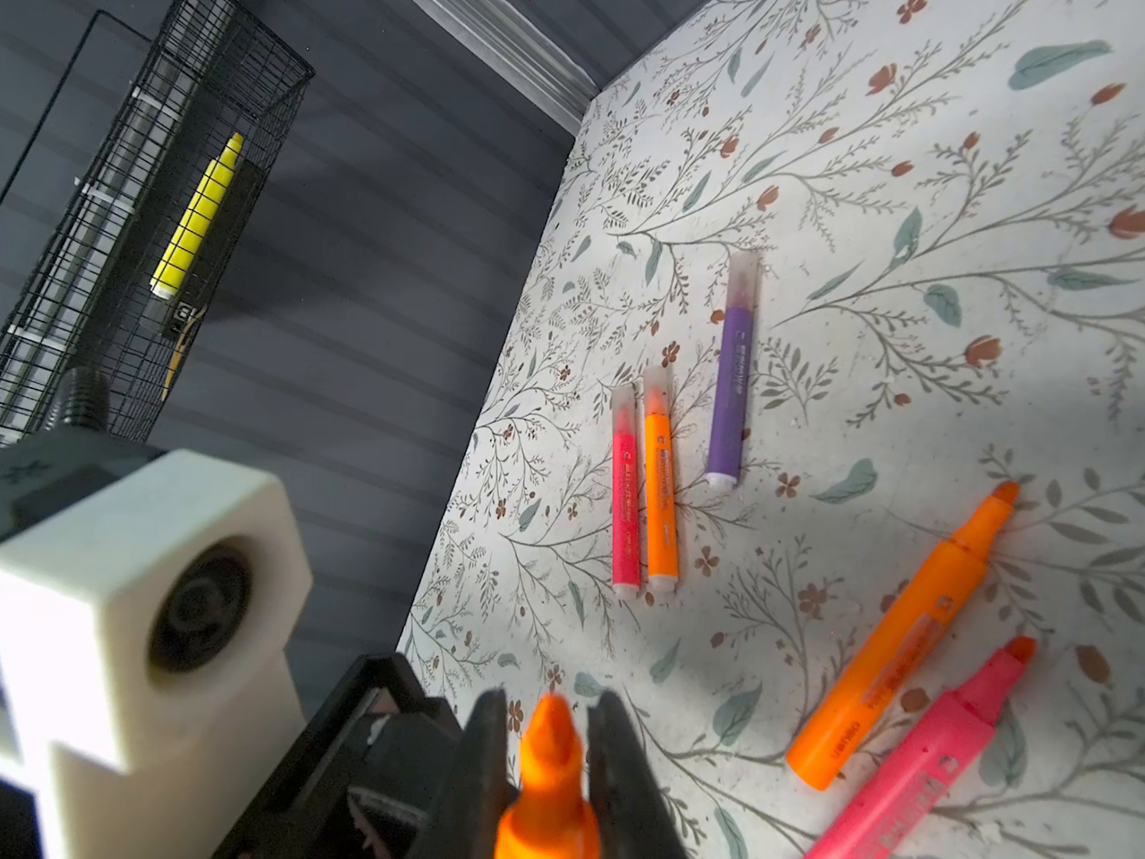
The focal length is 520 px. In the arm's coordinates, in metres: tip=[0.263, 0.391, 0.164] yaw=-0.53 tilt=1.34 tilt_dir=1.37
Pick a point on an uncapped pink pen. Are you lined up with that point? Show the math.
Uncapped pink pen: pixel (908, 776)
Going straight down, the gripper lands at: (559, 725)
Offset right in the image ≈ -0.001 m
Offset up in the image ≈ 0.006 m (as if seen from straight overhead; perspective puts the point's pixel below the landing spot)
Image right, in the arm's axes = (cos(yaw), sin(yaw)) = (cos(-0.53), sin(-0.53)) = (0.863, -0.506)
Image up, in the arm's axes = (-sin(yaw), cos(yaw)) = (0.506, 0.863)
Move = offset right × image right + offset up × image up = -0.001 × (0.863, -0.506) + 0.006 × (0.506, 0.863) = (0.002, 0.006) m
Target = tip + move = (0.263, 0.391) + (0.002, 0.006) = (0.265, 0.397) m
Length of the move = √(0.002² + 0.006²) = 0.006 m
Lined up (within 0.02 m)? 0.006 < 0.02, so yes
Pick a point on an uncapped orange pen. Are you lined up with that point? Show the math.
Uncapped orange pen: pixel (900, 639)
Going straight down, the gripper lands at: (559, 725)
Offset right in the image ≈ 0.011 m
Offset up in the image ≈ 0.041 m
Image right, in the arm's axes = (cos(yaw), sin(yaw)) = (cos(-0.53), sin(-0.53)) = (0.863, -0.506)
Image up, in the arm's axes = (-sin(yaw), cos(yaw)) = (0.506, 0.863)
Move = offset right × image right + offset up × image up = 0.011 × (0.863, -0.506) + 0.041 × (0.506, 0.863) = (0.030, 0.030) m
Target = tip + move = (0.263, 0.391) + (0.030, 0.030) = (0.293, 0.421) m
Length of the move = √(0.030² + 0.030²) = 0.042 m
Lined up (within 0.02 m)? 0.042 ≥ 0.02, so no
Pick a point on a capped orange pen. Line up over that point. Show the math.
Capped orange pen: pixel (662, 493)
Going straight down, the gripper lands at: (559, 725)
Offset right in the image ≈ -0.079 m (as if seen from straight overhead; perspective puts the point's pixel right of the landing spot)
Offset up in the image ≈ 0.140 m
Image right, in the arm's axes = (cos(yaw), sin(yaw)) = (cos(-0.53), sin(-0.53)) = (0.863, -0.506)
Image up, in the arm's axes = (-sin(yaw), cos(yaw)) = (0.506, 0.863)
Move = offset right × image right + offset up × image up = -0.079 × (0.863, -0.506) + 0.140 × (0.506, 0.863) = (0.003, 0.161) m
Target = tip + move = (0.263, 0.391) + (0.003, 0.161) = (0.266, 0.552) m
Length of the move = √(0.003² + 0.161²) = 0.161 m
Lined up to begin with (within 0.02 m)? 0.161 ≥ 0.02, so no
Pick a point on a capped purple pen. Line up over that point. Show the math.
Capped purple pen: pixel (730, 380)
Going straight down, the gripper lands at: (559, 725)
Offset right in the image ≈ -0.019 m (as if seen from straight overhead; perspective puts the point's pixel right of the landing spot)
Offset up in the image ≈ 0.175 m
Image right, in the arm's axes = (cos(yaw), sin(yaw)) = (cos(-0.53), sin(-0.53)) = (0.863, -0.506)
Image up, in the arm's axes = (-sin(yaw), cos(yaw)) = (0.506, 0.863)
Move = offset right × image right + offset up × image up = -0.019 × (0.863, -0.506) + 0.175 × (0.506, 0.863) = (0.072, 0.161) m
Target = tip + move = (0.263, 0.391) + (0.072, 0.161) = (0.335, 0.552) m
Length of the move = √(0.072² + 0.161²) = 0.176 m
Lined up to begin with (within 0.02 m)? 0.176 ≥ 0.02, so no
